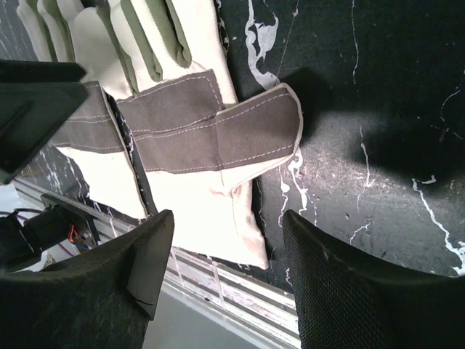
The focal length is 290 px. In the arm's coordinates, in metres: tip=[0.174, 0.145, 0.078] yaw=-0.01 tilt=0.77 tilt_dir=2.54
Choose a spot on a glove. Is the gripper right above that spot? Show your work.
Glove: at (89, 138)
Where the gripper would land: (289, 172)
Offset right in the picture ≈ -0.244 m
Offset up in the picture ≈ -0.022 m, after correcting for the viewing angle (in raw pixels, the point is above the landing spot)
Picture right, in the arm's axes = (cos(yaw), sin(yaw)) = (cos(-0.01), sin(-0.01)) = (1.000, -0.010)
Picture up, in the arm's axes = (-sin(yaw), cos(yaw)) = (0.010, 1.000)
Move = offset right × picture right + offset up × picture up = -0.244 × (1.000, -0.010) + (-0.022) × (0.010, 1.000) = (-0.244, -0.020) m
Goal = tip + move = (0.174, 0.145) + (-0.244, -0.020) = (-0.070, 0.125) m
Length of the move = √((-0.244)² + (-0.020)²) = 0.245 m
Lined up (within 0.02 m)? 0.245 ≥ 0.02, so no
